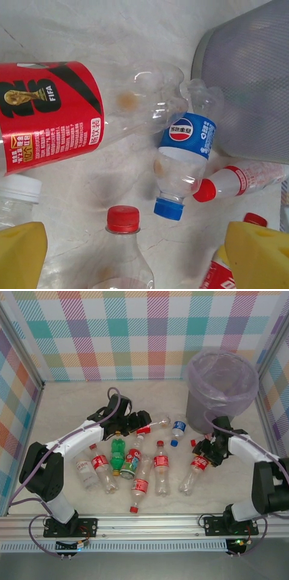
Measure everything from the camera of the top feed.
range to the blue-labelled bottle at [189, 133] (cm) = 25
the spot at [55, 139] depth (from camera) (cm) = 14
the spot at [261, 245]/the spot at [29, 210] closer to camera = spot at [261, 245]
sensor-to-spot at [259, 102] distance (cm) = 27
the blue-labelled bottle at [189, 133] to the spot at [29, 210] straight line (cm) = 17
